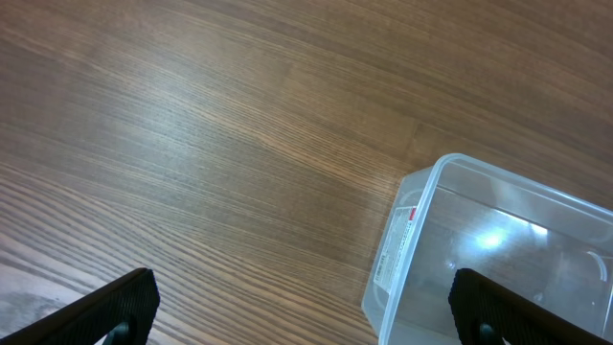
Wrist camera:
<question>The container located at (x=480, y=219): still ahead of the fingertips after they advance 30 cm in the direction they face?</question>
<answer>nope</answer>
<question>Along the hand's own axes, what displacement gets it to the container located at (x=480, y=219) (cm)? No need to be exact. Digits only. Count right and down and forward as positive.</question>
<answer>[20, 14, 23]</answer>
